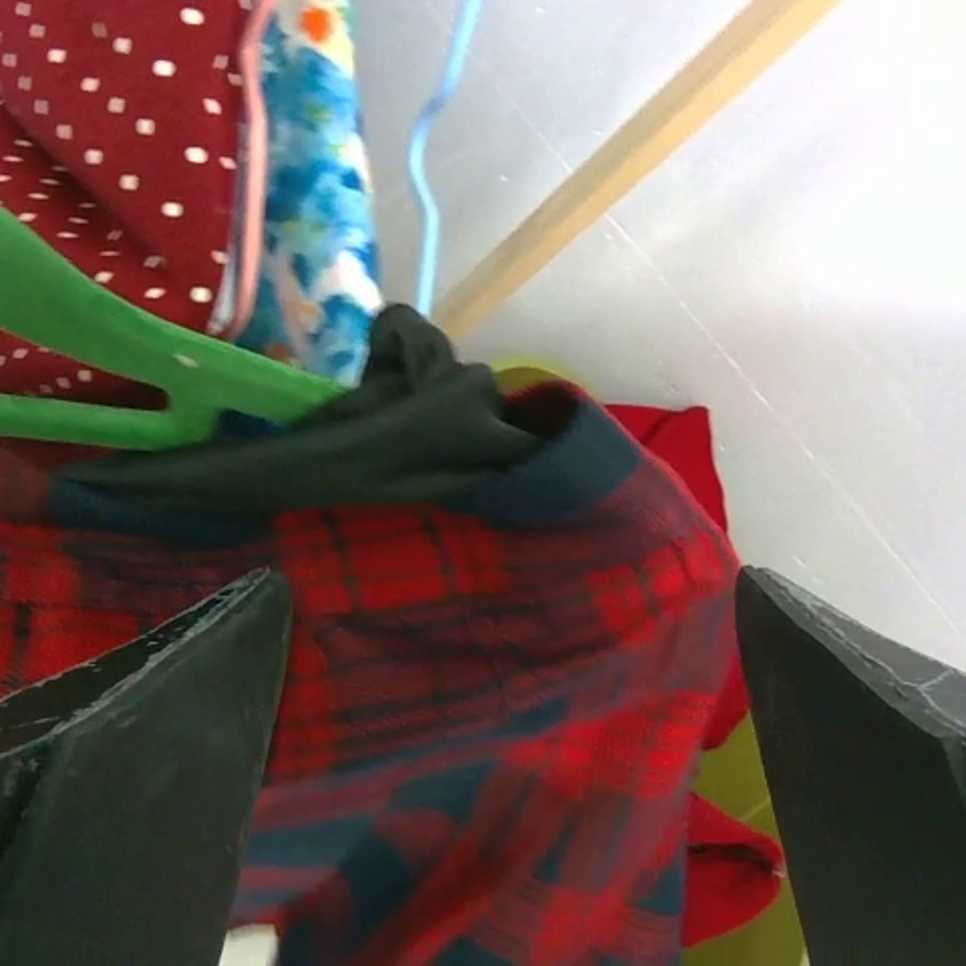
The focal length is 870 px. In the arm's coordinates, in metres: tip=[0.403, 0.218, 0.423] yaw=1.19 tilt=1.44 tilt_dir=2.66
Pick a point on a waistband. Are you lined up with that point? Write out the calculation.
Waistband: at (417, 431)
Where the gripper would land if it went straight down: (418, 633)
Error right in the image ≈ -0.022 m
Error up in the image ≈ 0.019 m
Image right, in the arm's axes = (cos(yaw), sin(yaw)) = (cos(1.19), sin(1.19)) = (0.372, 0.928)
Image up, in the arm's axes = (-sin(yaw), cos(yaw)) = (-0.928, 0.372)
Move = error right × image right + error up × image up = -0.022 × (0.372, 0.928) + 0.019 × (-0.928, 0.372) = (-0.026, -0.013) m
Goal = tip + move = (0.403, 0.218) + (-0.026, -0.013) = (0.377, 0.205) m
Length of the move = √((-0.026)² + (-0.013)²) = 0.029 m
Lined up (within 0.02 m)? 0.029 ≥ 0.02, so no
